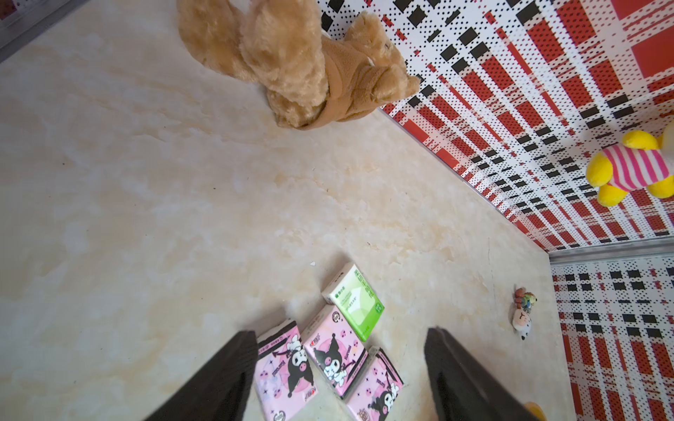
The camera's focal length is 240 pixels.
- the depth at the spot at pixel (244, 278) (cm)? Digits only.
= 25.6
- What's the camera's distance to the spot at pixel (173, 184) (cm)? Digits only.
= 24.4
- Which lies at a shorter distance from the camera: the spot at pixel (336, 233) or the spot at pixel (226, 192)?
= spot at pixel (226, 192)
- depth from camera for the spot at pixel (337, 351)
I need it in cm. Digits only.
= 26.4
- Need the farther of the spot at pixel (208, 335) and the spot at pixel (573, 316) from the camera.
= spot at pixel (573, 316)
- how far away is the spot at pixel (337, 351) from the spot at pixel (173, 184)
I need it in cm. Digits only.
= 24.2
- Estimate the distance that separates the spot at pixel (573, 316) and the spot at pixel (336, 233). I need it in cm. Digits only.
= 86.5
